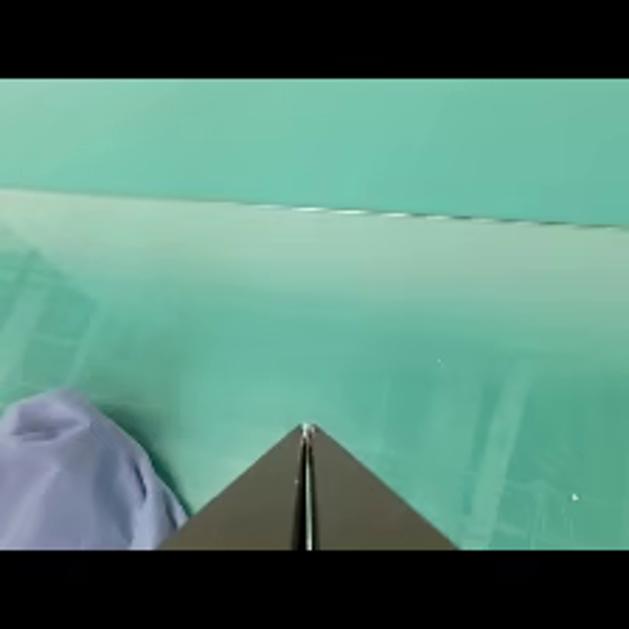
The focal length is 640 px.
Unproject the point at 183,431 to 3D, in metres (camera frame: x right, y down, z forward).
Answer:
(-0.086, 0.079, 0.623)

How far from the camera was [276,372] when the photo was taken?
2.040 ft

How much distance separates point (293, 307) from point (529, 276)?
0.222m

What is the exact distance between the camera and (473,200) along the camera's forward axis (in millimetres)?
611

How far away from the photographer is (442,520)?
52.4 cm

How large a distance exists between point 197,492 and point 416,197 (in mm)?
352

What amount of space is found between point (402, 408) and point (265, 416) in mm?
128

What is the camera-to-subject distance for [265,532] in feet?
0.358

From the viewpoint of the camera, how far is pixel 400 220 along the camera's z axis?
65.0 cm

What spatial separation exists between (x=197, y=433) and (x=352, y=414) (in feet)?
0.491

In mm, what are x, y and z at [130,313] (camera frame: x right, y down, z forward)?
(-155, -40, 702)

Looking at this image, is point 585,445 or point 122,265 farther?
point 122,265

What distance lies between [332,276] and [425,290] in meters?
0.093

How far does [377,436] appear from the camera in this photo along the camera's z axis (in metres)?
0.567

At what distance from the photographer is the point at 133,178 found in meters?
0.731

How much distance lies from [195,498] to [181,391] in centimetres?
10.9

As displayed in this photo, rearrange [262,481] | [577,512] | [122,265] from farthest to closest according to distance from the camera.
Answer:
[122,265]
[577,512]
[262,481]

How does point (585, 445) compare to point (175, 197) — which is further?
point (175, 197)

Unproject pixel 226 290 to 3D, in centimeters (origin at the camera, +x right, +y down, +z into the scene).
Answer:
(-5.0, -6.2, 67.7)

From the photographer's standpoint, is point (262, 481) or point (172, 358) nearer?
point (262, 481)

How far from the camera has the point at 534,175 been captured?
561mm

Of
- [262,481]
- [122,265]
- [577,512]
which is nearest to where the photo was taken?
[262,481]

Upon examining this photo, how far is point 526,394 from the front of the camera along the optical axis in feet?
1.788
